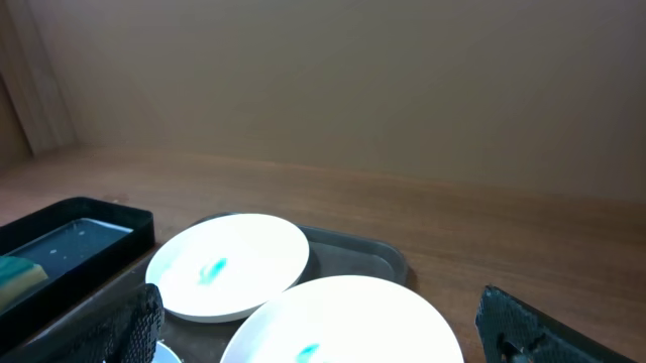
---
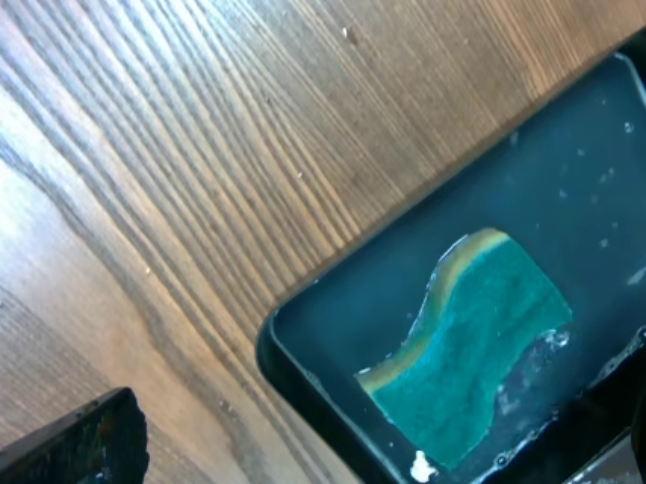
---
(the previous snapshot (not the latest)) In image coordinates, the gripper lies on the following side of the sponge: right.
